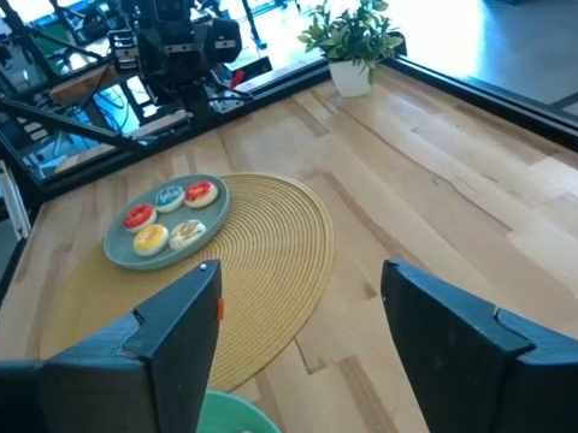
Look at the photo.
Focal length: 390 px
Q1. What's the camera depth reading for point <322, 239>?
A1. approx. 44.2 cm

Q2. Could you figure out which of point <452, 42> and point <137, 262> is farther away?
A2. point <452, 42>

Q3. how far point <452, 42> from point <543, 296>
A3. approx. 303.8 cm

Q4. Depth estimate for point <122, 58>, please.
A4. approx. 53.5 cm

Q5. Tell me by how much point <567, 48> is farther from the camera than point <555, 138>.
A5. approx. 186.3 cm

Q6. I'd like the distance from the camera to point <543, 296>.
A6. approx. 31.9 cm

Q7. need distance point <555, 138> to point <322, 239>
A7. approx. 29.1 cm

